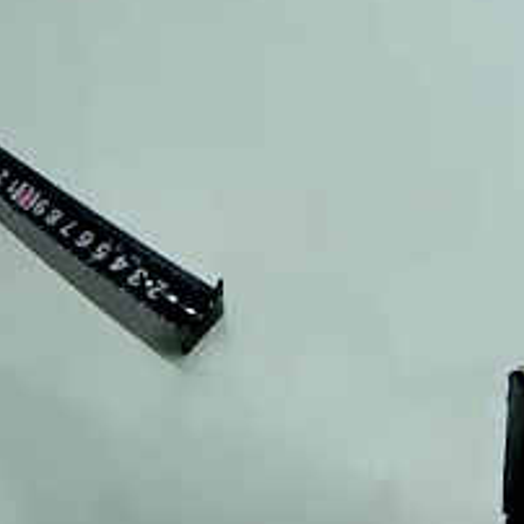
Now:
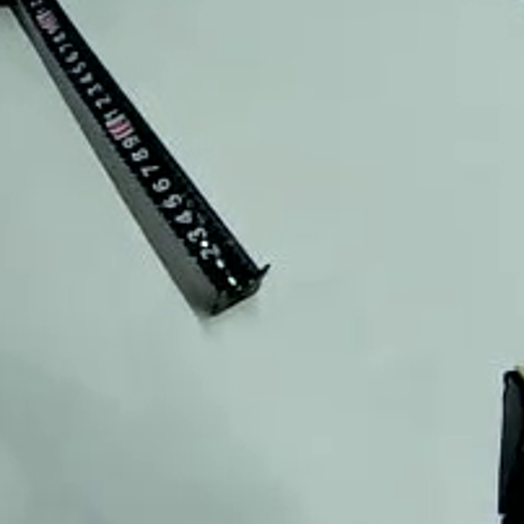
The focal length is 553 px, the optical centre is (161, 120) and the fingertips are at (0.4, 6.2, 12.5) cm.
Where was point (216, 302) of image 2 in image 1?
[181, 339]
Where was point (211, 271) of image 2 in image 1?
[164, 308]
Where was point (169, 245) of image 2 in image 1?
[112, 295]
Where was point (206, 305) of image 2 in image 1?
[172, 345]
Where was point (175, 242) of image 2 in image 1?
[117, 292]
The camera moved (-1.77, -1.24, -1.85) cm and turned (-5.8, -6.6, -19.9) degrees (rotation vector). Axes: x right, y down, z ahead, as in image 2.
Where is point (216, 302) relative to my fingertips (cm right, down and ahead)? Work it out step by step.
In image 1: (181, 339)
Lens distortion: too large to triangulate
Estimated depth ≈ 21.5 cm
Right of the camera ≈ 2.2 cm
Down from the camera ≈ 7.4 cm
From the fingertips = (right, down, depth) − fingertips = (2.2, 7.4, 21.5) − (0.4, 6.2, 12.5) = (1.8, 1.2, 9.0) cm
Between the fingers? no
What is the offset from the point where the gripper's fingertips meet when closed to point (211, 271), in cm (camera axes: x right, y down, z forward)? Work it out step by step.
In image 1: (164, 308)
Lens distortion: too large to triangulate
Estimated depth ≈ 21.7 cm
Right of the camera ≈ 2.0 cm
Down from the camera ≈ 6.1 cm
From the fingertips = (right, down, depth) − fingertips = (2.0, 6.1, 21.7) − (0.4, 6.2, 12.5) = (1.6, -0.1, 9.2) cm
Between the fingers? no
